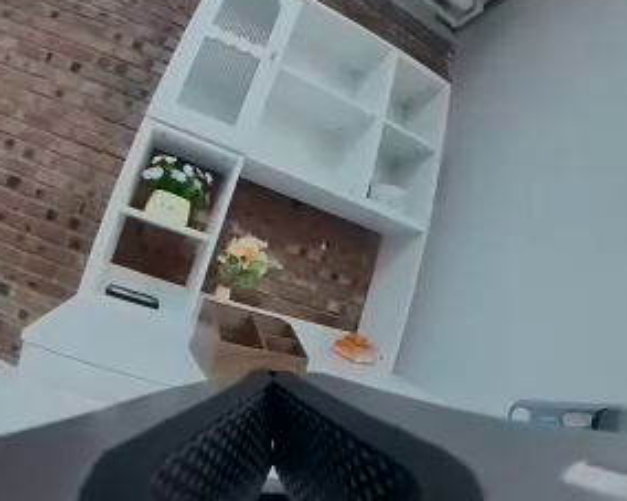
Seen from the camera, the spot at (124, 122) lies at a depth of 101.2 cm.
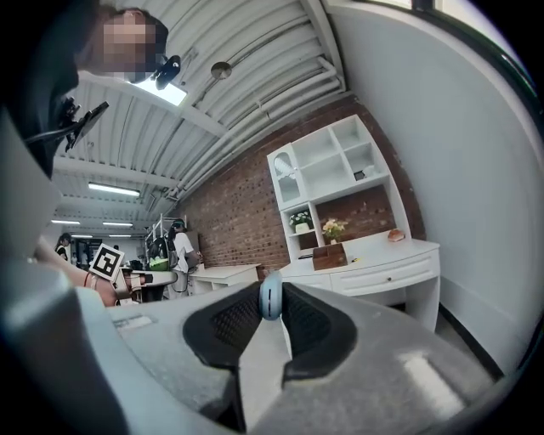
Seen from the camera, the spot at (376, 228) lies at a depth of 103.7 cm.
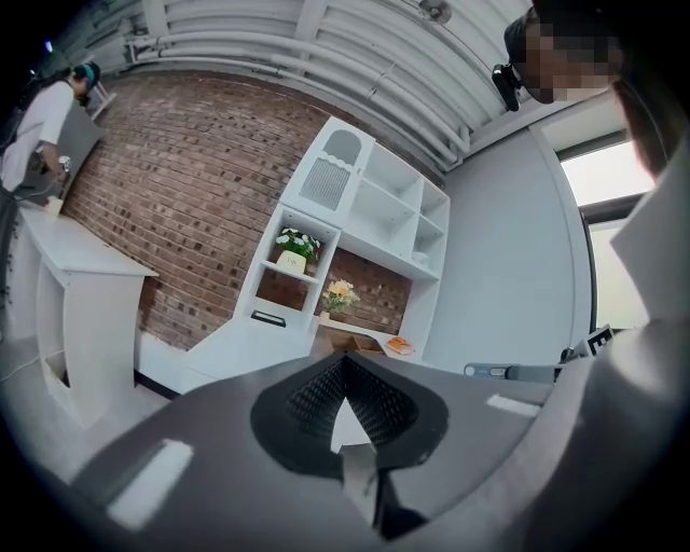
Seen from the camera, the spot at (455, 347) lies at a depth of 101.7 cm.
